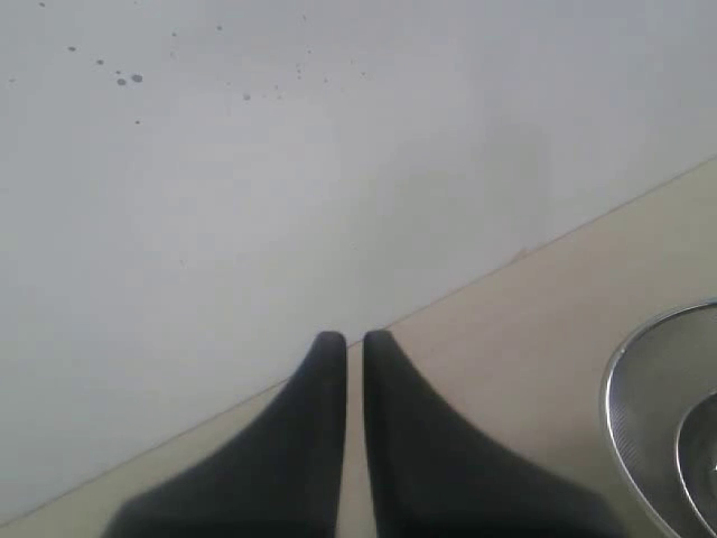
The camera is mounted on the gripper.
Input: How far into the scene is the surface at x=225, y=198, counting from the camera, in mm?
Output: 423 mm.
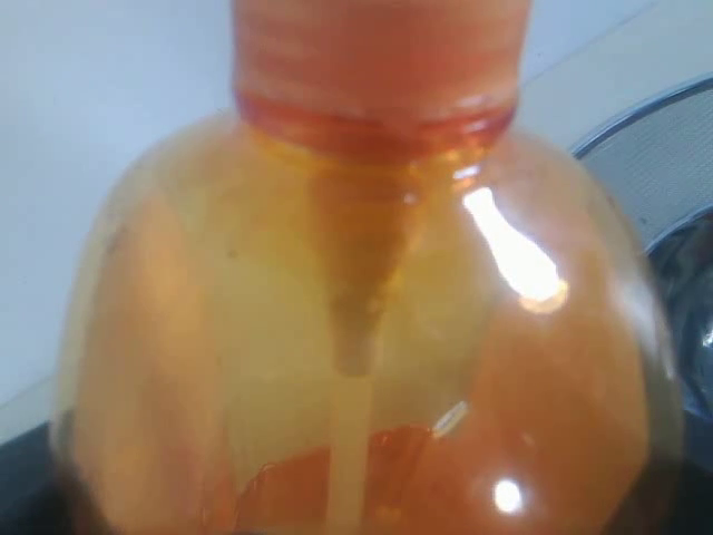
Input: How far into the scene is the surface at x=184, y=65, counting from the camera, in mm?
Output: 345 mm.
